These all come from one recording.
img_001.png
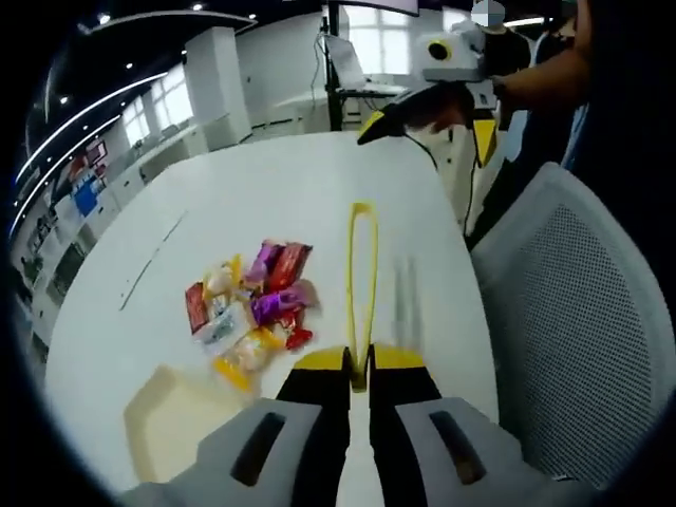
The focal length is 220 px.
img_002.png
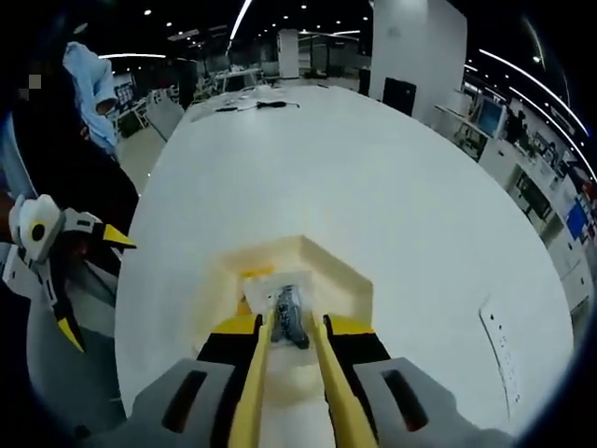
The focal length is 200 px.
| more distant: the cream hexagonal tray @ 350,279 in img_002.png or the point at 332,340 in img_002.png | the cream hexagonal tray @ 350,279 in img_002.png |
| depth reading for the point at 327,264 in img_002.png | 250 mm |
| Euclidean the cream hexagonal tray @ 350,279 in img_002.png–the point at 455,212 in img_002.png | 333 mm |
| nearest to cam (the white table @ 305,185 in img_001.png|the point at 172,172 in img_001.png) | the white table @ 305,185 in img_001.png |
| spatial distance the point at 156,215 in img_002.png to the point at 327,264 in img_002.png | 365 mm |
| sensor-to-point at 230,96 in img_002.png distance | 993 mm |
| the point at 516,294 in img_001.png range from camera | 190 mm |
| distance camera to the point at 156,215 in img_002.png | 350 mm |
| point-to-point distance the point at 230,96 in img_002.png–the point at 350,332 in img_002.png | 1337 mm |
